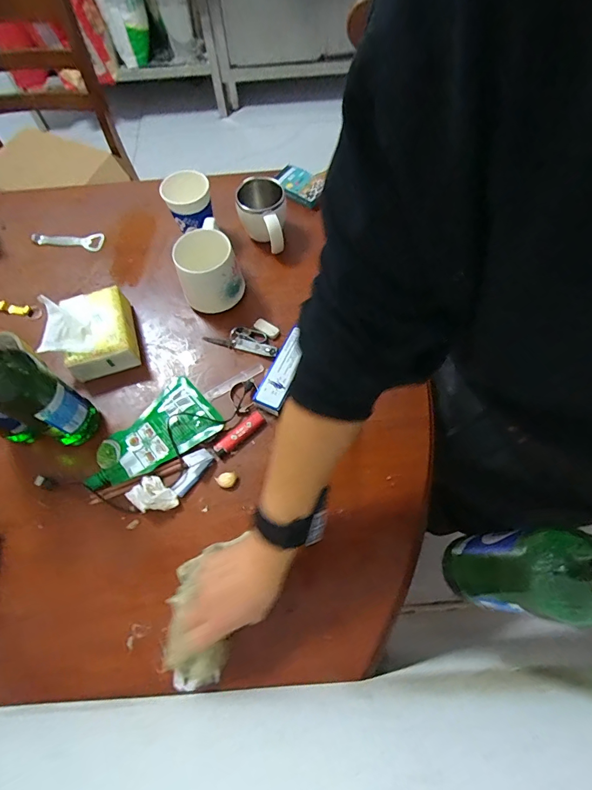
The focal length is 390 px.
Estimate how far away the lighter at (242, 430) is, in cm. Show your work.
Edges: (216, 453), (262, 414)
Actual size parallel to the image plane ≈ 8.6 cm
Size in the image = √((262 - 216)² + (453 - 414)²) = 60 px
Distance = focal length · actual size / size in the image = 390 · 8.6 / 60 = 55.9 cm
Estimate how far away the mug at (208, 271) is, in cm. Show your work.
Edges: (193, 229), (224, 312)
Actual size parallel to the image plane ≈ 14.0 cm
Size in the image = √((224 - 193)² + (312 - 229)²) = 89 px
Distance = focal length · actual size / size in the image = 390 · 14.0 / 89 = 61.3 cm
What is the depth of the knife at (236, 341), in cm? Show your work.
Edges: (204, 336), (277, 355)
Actual size parallel to the image plane ≈ 11.7 cm
Size in the image = √((277 - 204)² + (355 - 336)²) = 75 px
Distance = focal length · actual size / size in the image = 390 · 11.7 / 75 = 60.8 cm
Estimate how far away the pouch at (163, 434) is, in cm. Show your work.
Edges: (92, 491), (203, 395)
Actual size parallel to the image plane ≈ 20.7 cm
Size in the image = √((203 - 92)² + (491 - 395)²) = 147 px
Distance = focal length · actual size / size in the image = 390 · 20.7 / 147 = 54.9 cm
